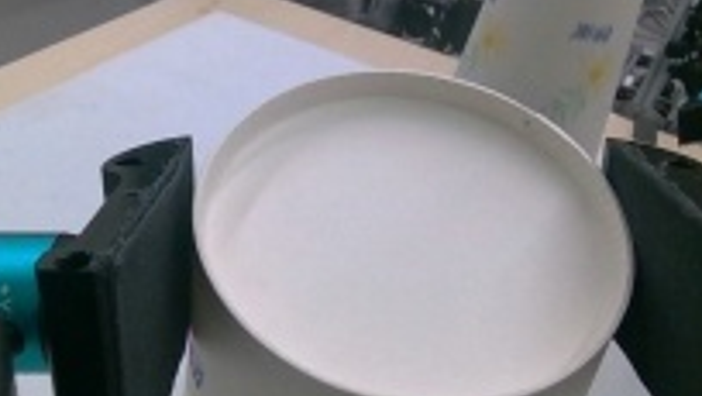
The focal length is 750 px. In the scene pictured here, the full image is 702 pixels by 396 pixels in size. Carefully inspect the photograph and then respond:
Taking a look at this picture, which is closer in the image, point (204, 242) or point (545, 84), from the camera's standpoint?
point (204, 242)

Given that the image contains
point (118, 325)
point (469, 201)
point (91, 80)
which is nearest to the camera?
point (118, 325)

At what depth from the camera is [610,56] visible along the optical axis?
0.28 metres

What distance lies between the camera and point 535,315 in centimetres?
8.7

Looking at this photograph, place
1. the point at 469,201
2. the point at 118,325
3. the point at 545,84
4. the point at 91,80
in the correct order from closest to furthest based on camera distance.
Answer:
the point at 118,325, the point at 469,201, the point at 545,84, the point at 91,80

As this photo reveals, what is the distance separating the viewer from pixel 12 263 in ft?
0.26

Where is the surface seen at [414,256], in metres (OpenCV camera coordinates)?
(0.008, 0.007, 0.091)

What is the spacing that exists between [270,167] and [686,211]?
0.05 m

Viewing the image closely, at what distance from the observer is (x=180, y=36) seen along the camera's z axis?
0.62 m

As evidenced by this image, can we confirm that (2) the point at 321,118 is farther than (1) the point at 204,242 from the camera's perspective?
Yes

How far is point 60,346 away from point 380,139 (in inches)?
2.03

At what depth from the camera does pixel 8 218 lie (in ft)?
1.33

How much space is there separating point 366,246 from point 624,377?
0.34m

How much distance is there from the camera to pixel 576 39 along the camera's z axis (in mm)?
268

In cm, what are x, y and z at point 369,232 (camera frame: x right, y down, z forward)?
(0.2, 0.4, 9.3)

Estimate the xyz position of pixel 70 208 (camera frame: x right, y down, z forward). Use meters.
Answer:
(-0.160, 0.006, 0.421)

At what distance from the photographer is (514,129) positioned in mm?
110

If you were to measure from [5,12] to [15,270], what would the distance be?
84.84 inches

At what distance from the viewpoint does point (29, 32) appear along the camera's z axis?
74.92 inches

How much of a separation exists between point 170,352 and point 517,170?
0.05 m

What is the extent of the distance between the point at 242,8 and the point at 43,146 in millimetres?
320

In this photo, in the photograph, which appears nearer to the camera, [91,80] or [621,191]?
[621,191]

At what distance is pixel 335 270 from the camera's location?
8.8cm
